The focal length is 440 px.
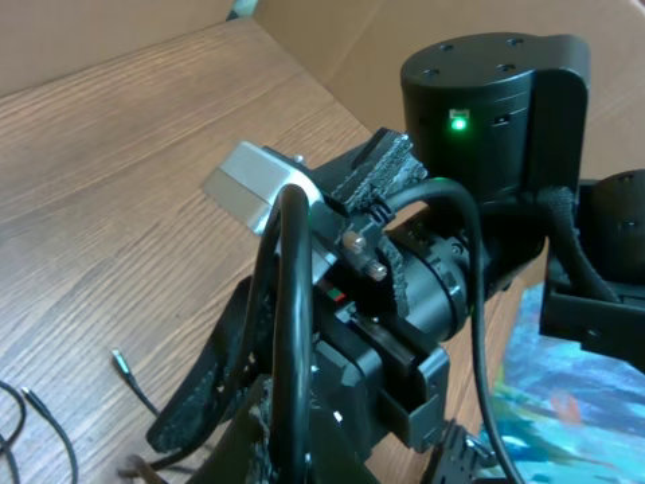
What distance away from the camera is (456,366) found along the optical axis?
71.4 centimetres

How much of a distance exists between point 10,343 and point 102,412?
0.116 m

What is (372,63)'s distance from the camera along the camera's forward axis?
844 millimetres

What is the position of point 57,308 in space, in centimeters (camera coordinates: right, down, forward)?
(-29.0, 7.3, 45.5)

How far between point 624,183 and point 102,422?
473mm

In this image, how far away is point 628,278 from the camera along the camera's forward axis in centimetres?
18.6

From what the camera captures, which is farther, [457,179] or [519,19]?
[519,19]

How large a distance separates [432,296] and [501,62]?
101 mm

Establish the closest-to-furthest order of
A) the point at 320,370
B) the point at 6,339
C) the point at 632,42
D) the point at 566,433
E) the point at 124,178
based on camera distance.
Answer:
1. the point at 320,370
2. the point at 6,339
3. the point at 124,178
4. the point at 632,42
5. the point at 566,433

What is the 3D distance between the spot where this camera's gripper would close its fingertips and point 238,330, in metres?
0.095

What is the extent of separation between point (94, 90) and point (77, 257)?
0.275m

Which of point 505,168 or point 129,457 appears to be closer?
point 505,168

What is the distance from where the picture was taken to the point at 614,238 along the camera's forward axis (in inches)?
7.57

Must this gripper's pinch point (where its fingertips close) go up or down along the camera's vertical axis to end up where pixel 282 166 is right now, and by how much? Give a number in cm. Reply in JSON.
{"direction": "up", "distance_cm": 5.8}

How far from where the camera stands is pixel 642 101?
68.9cm

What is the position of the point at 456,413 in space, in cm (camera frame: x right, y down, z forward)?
(19.9, 25.7, 66.8)

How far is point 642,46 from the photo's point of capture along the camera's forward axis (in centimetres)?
65.6

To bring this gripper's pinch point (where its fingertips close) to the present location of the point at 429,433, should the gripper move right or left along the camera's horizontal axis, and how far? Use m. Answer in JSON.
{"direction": "right", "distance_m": 0.052}

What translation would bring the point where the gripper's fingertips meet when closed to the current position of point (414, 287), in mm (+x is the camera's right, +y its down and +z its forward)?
(48, -14, 102)

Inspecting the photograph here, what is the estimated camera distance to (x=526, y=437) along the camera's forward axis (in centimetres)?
115.8

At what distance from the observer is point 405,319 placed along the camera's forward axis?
0.571 ft

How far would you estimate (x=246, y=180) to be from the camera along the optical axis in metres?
0.141

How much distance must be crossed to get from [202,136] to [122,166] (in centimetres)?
14.4

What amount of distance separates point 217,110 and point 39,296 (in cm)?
41.1

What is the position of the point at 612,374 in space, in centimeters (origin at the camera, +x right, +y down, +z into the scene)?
(61.4, 28.2, 96.8)

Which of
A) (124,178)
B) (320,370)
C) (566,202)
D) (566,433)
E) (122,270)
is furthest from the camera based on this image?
(566,433)

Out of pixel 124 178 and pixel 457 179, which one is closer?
pixel 457 179
